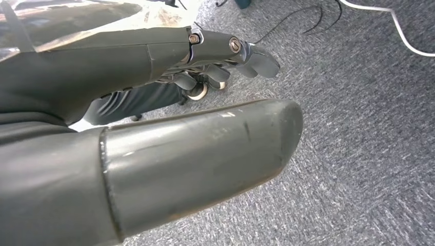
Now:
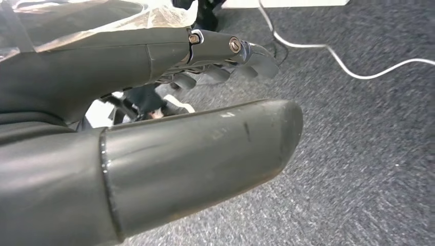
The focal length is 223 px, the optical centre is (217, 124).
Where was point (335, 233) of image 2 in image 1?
[359, 217]
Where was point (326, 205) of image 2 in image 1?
[354, 188]
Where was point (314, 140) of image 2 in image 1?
[352, 118]
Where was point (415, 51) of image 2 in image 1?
out of view
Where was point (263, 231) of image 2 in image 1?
[280, 203]
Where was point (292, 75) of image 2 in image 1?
[337, 44]
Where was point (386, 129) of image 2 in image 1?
out of view
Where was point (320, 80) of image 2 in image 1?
[371, 53]
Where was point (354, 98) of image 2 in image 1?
[410, 77]
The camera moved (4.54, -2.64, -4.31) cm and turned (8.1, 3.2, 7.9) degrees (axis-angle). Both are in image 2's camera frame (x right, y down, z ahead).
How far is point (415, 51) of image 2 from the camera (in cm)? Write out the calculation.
In image 1: out of view, so can't triangulate
Depth ≈ 63.2 cm
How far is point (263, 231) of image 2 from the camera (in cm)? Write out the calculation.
In image 1: (280, 203)
Lens distortion: small
Corrected for the turn = (280, 203) rotated by (-8.1, -3.2, -7.9) degrees = (283, 230)
Shift in x = 283 - 263 = 20 px
Pixels from centre = 283 - 217 = 66 px
Depth = (focal length × move right - pixels from centre × move ahead) / shift = (223 × 4.54 - 66 × (-4.31)) / 20 = (1012.42 - (-284.46)) / 20 = 1296.88 / 20 = 64.8 cm
